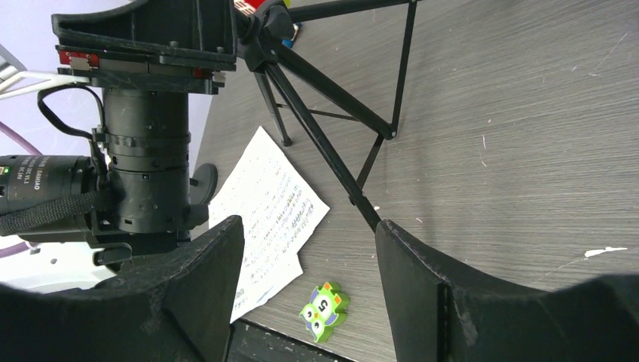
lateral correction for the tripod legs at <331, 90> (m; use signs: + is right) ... 0.020
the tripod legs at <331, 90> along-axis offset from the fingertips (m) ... 0.216
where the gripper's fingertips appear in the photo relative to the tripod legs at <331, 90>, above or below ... below
